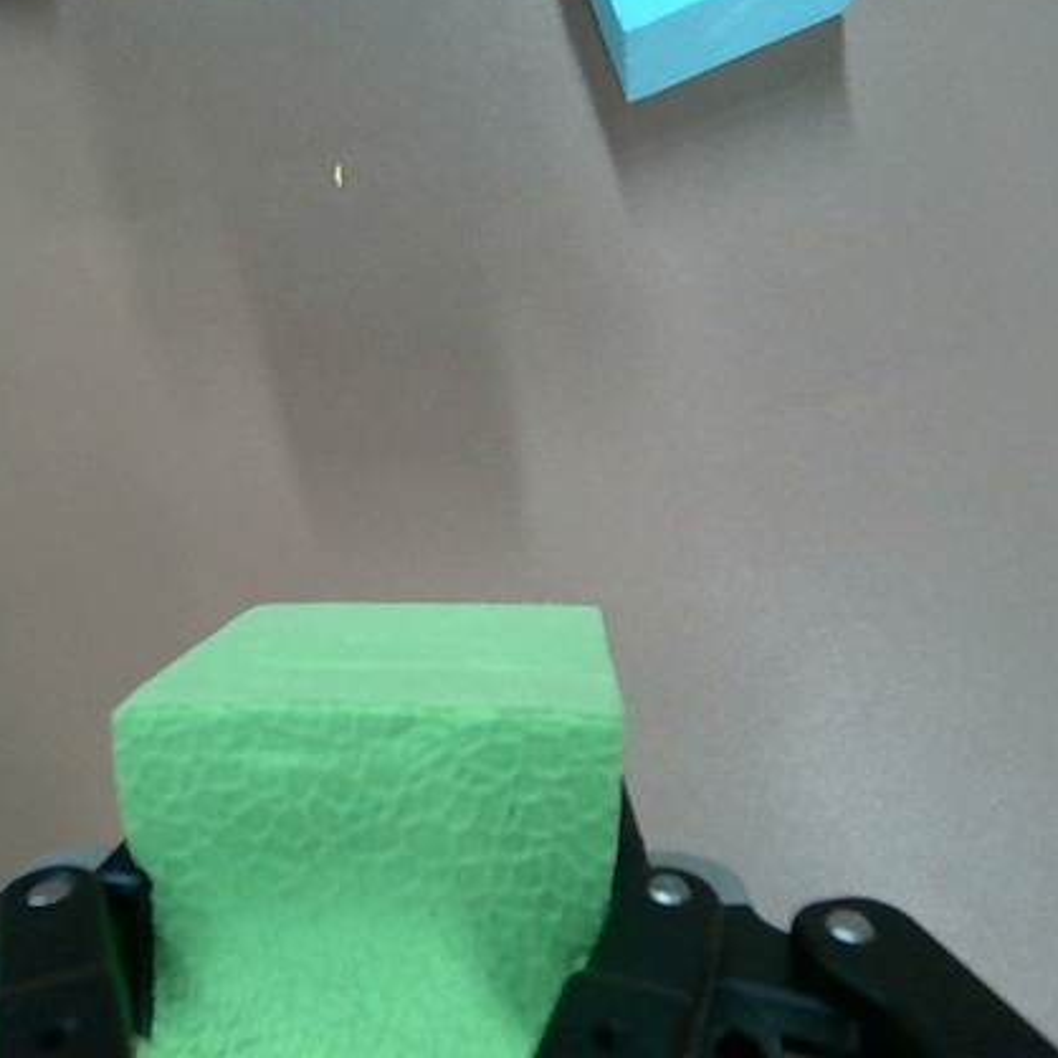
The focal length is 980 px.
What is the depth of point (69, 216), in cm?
30.4
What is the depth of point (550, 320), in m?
0.28
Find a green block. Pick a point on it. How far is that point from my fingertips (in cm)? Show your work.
Where the fingertips would meet: pixel (407, 832), depth ≈ 16.4 cm
Green block: pixel (368, 790), depth ≈ 11.6 cm
Forward = object depth − fingertip depth = 11.6 − 16.4 = -4.8 cm
Right of the fingertips ≈ -0.2 cm
Down from the fingertips ≈ -2.3 cm
Total distance = √(forward² + right² + down²) = √((-4.8)² + (-0.2)² + (-2.3)²) = 5.3 cm
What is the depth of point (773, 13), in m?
0.24
